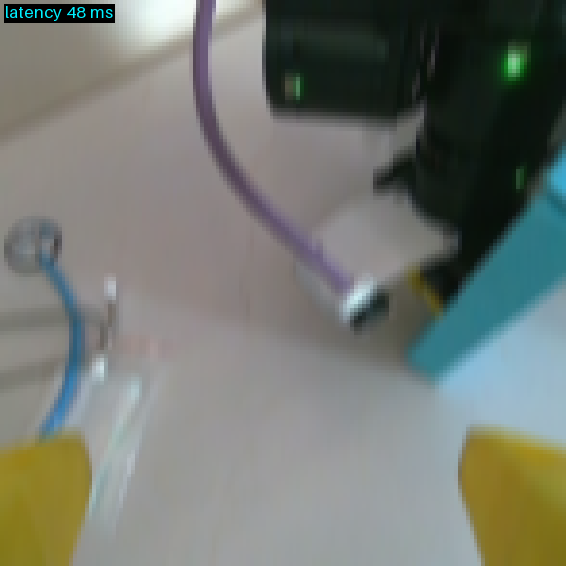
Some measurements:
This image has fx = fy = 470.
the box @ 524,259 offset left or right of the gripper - Right: 10.1 cm
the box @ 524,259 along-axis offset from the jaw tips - 10.1 cm
